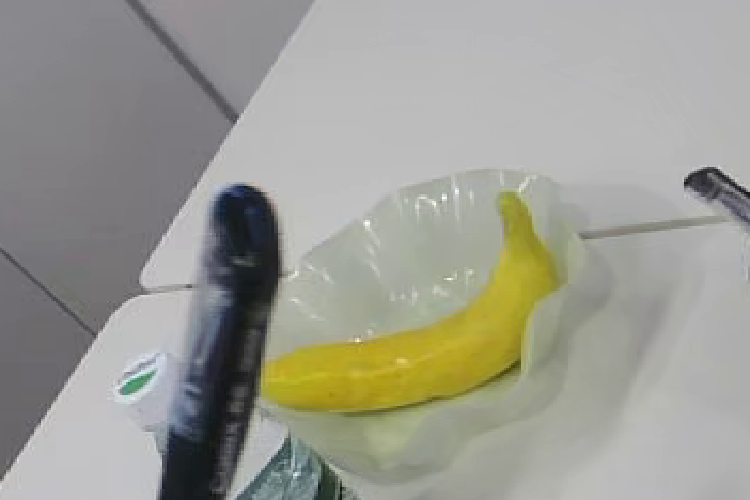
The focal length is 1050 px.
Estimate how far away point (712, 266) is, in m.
0.527
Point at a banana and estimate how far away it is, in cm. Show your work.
Position in the image: (451, 355)
Endpoints: (326, 411), (547, 250)
Span in the image = √((547 − 326)² + (411 − 250)²) = 273 px
Real span ≈ 15.5 cm
Depth = focal length × real span / span in the image = 1050 × 15.5 / 273 = 59.6 cm
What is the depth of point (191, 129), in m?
1.666
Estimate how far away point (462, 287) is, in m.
0.633
